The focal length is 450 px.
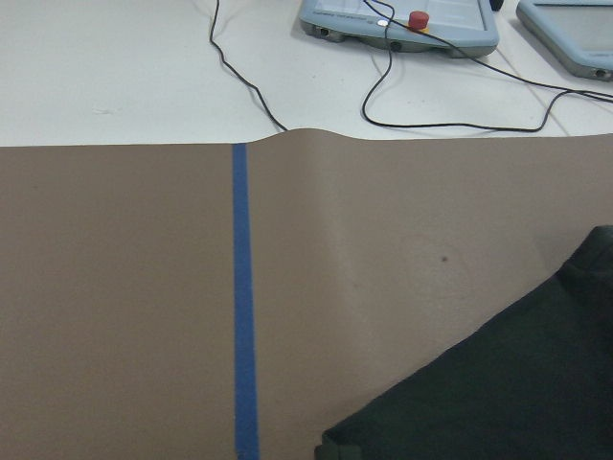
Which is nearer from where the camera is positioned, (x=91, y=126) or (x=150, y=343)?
(x=150, y=343)

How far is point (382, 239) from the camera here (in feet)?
0.913

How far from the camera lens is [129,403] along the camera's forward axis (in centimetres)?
20.2

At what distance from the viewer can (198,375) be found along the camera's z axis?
8.38 inches

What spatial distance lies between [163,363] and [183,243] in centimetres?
7.5

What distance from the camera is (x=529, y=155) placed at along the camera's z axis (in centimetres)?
34.6

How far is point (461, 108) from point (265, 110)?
0.255 m

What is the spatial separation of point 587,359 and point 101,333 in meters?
0.246

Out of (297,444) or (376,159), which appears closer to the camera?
(297,444)

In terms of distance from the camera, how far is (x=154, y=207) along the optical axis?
28.1 centimetres

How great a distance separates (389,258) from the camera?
0.268 m

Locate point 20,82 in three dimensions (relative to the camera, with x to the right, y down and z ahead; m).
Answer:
(-0.348, -0.182, 0.539)

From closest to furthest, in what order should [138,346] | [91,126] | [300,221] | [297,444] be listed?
[297,444]
[138,346]
[300,221]
[91,126]

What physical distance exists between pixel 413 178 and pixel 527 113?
0.363 metres

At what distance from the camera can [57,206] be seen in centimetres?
27.7

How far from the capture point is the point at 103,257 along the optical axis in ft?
0.834

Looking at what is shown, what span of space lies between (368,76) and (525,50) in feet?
0.937

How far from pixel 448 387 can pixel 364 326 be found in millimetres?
50

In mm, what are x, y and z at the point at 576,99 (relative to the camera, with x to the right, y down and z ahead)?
(374, -186, 617)

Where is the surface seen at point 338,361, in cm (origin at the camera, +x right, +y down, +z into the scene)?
(1.6, 6.4, 22.2)

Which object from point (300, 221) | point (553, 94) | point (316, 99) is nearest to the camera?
point (300, 221)

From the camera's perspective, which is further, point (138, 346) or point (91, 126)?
point (91, 126)

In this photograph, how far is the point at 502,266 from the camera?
27.1 cm
